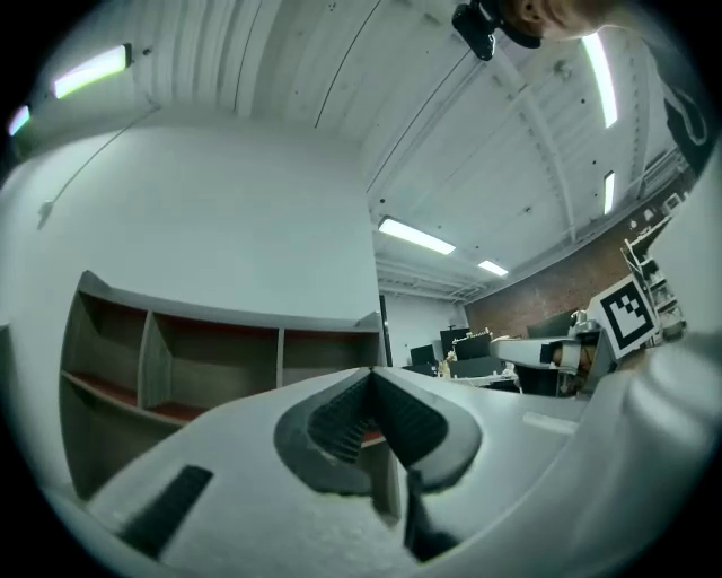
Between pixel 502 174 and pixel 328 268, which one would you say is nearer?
pixel 328 268

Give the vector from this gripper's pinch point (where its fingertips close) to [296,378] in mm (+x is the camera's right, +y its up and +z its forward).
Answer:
(-189, -193, 301)

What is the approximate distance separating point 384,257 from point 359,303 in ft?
7.389

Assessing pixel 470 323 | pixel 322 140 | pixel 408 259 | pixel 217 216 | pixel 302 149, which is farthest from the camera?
pixel 470 323

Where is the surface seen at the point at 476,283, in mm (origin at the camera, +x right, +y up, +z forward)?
(2923, 100, 3924)

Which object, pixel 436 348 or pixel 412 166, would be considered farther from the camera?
pixel 436 348

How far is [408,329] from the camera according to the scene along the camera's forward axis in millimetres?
3731

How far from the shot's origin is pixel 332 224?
70.4 cm

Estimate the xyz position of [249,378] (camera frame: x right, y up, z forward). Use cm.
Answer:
(-29.2, -23.5, 36.1)

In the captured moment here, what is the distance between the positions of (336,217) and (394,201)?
1418 mm

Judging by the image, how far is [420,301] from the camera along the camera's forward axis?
4225mm

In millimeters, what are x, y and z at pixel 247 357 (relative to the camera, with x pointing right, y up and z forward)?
(-304, -183, 380)

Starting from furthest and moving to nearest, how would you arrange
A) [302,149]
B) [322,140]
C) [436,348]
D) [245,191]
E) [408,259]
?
[436,348], [408,259], [322,140], [302,149], [245,191]

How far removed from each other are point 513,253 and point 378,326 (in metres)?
4.201

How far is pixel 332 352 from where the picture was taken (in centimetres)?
48.8

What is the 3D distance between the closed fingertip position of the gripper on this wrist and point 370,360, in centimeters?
38.0

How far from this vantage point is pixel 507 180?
1.506 metres

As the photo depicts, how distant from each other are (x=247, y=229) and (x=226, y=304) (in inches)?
10.82

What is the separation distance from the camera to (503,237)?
8.220 feet

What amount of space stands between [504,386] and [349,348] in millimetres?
2295

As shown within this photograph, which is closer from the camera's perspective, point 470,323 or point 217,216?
point 217,216

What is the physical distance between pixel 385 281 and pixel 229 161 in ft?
10.971

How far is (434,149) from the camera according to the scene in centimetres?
129.5

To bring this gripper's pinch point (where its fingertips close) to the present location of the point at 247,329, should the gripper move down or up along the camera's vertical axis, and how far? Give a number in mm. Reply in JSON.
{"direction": "down", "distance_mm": 39}

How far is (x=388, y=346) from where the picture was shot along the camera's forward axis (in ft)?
11.031

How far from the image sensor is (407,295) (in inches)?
163.01

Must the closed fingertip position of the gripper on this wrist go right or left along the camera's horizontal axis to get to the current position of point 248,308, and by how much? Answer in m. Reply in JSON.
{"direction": "left", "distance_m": 0.333}
